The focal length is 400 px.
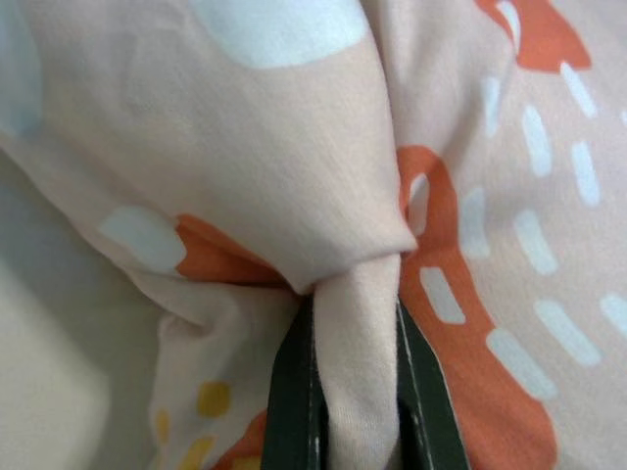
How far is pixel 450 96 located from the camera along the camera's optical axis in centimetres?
8.6

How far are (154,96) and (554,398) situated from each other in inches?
3.79

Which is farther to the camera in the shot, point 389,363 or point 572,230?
point 572,230

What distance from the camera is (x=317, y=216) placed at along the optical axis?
64mm

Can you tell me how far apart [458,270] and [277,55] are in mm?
59

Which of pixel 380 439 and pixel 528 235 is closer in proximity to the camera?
pixel 380 439

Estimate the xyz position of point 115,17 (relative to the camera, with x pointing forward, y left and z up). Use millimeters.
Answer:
(67, 34, 37)

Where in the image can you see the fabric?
(357,362)

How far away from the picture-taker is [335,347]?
67 mm

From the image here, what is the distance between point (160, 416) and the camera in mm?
112

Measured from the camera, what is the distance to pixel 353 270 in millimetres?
67

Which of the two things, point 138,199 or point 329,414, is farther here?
point 138,199

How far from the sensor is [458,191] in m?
0.088

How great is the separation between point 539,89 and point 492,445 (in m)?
0.084

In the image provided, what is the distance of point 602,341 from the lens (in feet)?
0.285

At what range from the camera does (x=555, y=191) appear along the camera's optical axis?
0.094 meters

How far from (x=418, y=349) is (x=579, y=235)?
0.055m

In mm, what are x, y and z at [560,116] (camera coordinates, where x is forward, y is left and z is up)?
(100, -62, 30)
